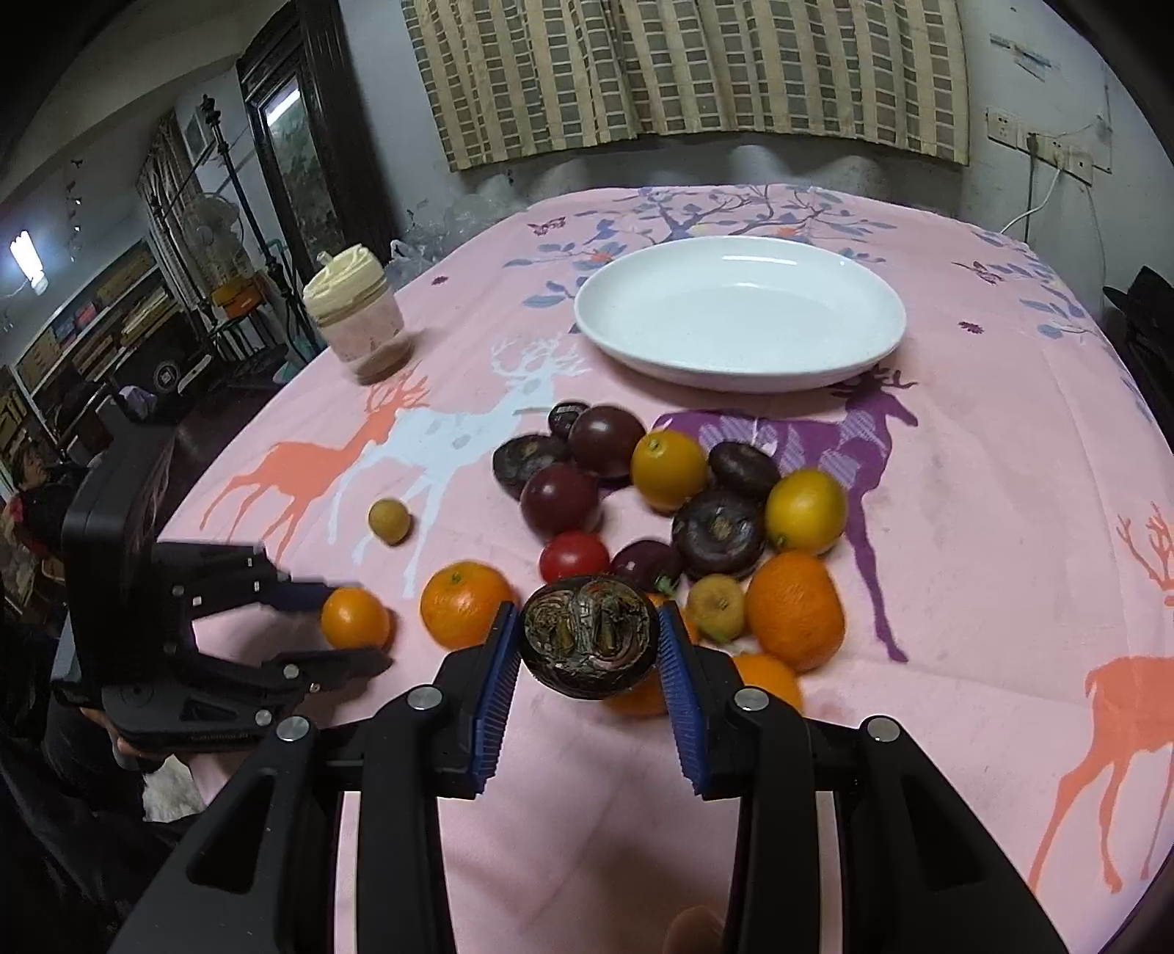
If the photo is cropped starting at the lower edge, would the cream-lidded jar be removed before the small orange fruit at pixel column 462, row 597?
No
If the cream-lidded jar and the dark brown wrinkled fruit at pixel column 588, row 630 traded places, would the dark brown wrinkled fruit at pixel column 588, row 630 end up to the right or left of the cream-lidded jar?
Left
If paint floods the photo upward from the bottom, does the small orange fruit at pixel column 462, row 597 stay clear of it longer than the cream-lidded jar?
No
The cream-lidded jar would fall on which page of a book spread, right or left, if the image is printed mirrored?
Right
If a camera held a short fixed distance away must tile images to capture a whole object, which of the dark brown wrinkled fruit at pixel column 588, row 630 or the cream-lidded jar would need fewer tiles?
The dark brown wrinkled fruit
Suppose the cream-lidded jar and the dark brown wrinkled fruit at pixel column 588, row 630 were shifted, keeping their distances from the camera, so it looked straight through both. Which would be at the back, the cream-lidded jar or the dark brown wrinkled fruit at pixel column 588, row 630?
The cream-lidded jar
